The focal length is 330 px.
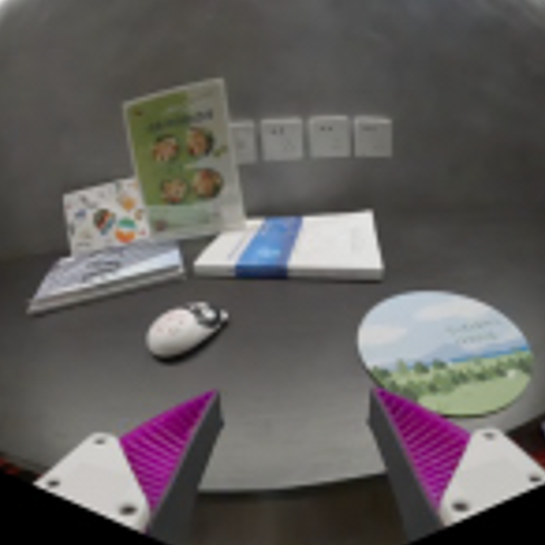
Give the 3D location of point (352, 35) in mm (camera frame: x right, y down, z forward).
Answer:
(172, -527, 568)

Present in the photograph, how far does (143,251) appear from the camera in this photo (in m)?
0.63

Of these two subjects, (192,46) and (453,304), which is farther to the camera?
(192,46)

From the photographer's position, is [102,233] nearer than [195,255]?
No

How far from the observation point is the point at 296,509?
866 mm

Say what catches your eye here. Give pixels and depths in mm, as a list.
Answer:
- upright printed card [181,151]: 598 mm
- thin booklet [102,274]: 543 mm
- round mouse mat [446,349]: 317 mm
- dark grey table [300,356]: 340 mm

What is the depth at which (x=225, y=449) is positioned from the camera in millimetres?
238

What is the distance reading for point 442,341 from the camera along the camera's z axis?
1.080 ft

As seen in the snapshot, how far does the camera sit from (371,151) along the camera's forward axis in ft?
2.24

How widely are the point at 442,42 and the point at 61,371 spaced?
99.0 cm

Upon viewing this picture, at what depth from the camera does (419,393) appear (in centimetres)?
26.9

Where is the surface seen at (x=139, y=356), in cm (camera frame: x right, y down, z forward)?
(-15.8, 9.9, 35.7)

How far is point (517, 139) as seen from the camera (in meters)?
0.67

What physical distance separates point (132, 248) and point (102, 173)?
0.21 m

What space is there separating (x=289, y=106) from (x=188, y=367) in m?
0.56

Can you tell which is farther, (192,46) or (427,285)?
(192,46)

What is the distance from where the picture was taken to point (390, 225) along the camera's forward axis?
692 millimetres

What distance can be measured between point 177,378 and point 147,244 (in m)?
0.42
